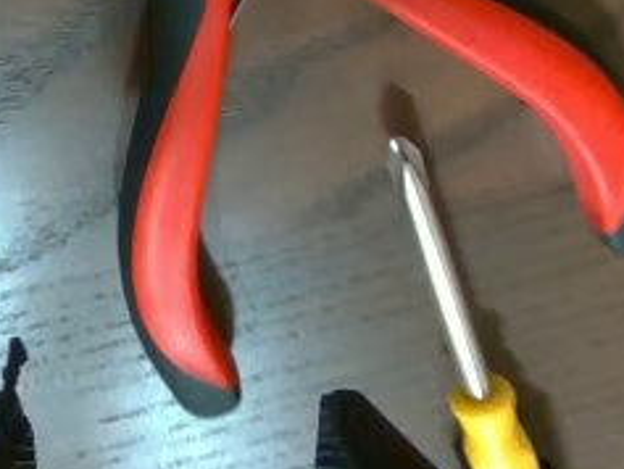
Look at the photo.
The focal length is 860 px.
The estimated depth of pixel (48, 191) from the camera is 12.8 centimeters.
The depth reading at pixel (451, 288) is 14.6 centimeters.
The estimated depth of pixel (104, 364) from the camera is 14.8 centimeters.
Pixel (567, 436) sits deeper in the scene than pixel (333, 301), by 2.6 centimeters.
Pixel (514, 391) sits 16.6 centimeters from the camera.
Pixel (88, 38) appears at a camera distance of 11.7 centimeters.
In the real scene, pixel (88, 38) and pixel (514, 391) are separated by 10.0 centimeters, point to point.
